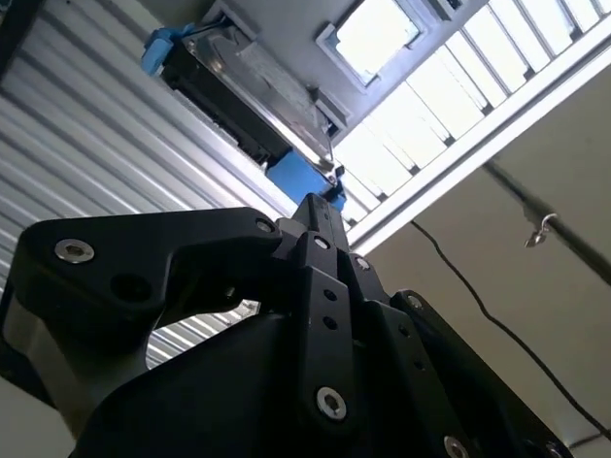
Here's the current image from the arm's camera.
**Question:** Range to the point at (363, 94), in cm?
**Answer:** 31.4cm.

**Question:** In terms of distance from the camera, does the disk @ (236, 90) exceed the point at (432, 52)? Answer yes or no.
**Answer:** No.

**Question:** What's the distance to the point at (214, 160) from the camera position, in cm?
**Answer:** 35.5cm.

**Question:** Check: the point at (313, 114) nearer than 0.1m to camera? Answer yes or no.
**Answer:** No.

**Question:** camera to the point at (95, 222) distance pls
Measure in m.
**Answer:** 0.080m.

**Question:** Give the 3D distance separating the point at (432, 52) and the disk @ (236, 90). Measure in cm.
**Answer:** 19.6cm.

